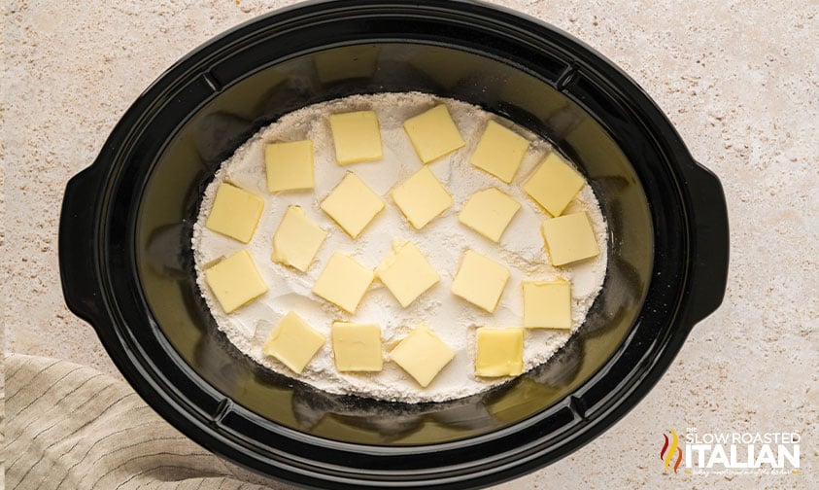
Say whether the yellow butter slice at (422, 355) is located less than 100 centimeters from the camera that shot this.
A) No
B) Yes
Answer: B)
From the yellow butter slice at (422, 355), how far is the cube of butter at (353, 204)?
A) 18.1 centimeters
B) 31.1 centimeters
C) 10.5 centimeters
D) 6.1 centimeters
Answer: C)
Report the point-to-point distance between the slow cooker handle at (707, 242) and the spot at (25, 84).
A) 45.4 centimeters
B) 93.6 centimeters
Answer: A)
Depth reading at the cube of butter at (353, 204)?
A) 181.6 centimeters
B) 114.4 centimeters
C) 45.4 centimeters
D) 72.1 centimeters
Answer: D)
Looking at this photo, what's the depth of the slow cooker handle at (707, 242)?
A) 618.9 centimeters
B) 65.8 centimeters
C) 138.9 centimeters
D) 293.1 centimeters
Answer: B)
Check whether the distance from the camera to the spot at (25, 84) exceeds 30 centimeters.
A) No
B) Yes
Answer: B)
